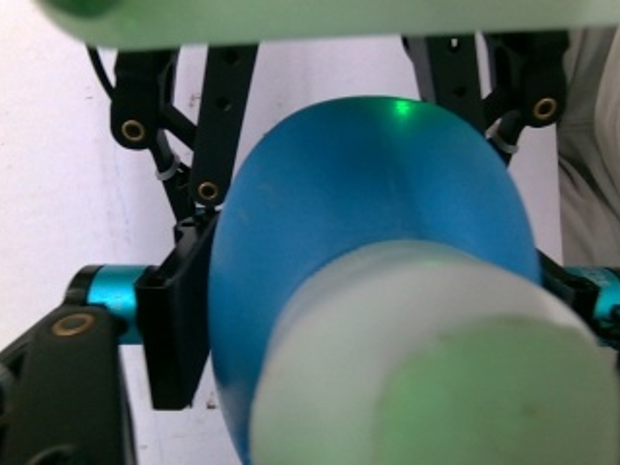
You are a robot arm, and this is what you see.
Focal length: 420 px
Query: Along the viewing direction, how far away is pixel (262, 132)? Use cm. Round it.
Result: 28 cm
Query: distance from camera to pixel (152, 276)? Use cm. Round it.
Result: 9 cm
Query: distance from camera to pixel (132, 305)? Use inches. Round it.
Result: 4 in
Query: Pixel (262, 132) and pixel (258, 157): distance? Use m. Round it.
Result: 0.20 m
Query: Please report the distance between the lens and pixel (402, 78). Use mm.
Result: 283 mm
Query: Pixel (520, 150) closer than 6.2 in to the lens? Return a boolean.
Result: false
